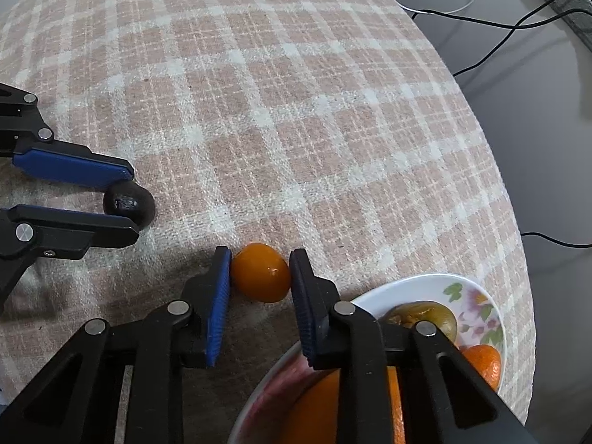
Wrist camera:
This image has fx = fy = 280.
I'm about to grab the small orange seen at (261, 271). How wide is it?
2.8 centimetres.

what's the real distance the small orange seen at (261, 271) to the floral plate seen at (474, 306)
12.4 centimetres.

